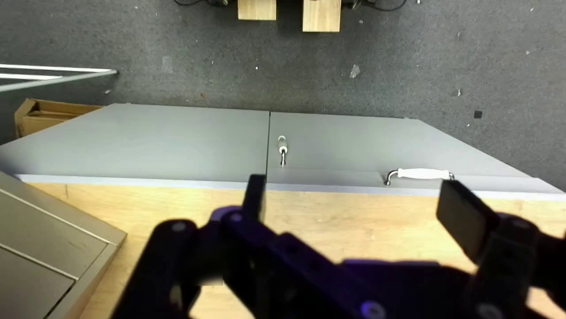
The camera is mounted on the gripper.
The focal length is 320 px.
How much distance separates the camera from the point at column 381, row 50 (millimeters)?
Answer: 1383
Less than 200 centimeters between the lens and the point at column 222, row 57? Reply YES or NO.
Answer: YES.
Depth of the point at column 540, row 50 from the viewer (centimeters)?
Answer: 140.8
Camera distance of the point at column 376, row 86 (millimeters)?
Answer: 1427
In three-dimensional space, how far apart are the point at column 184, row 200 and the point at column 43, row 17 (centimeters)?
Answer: 123.6
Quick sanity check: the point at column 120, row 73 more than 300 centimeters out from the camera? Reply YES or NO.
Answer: NO.
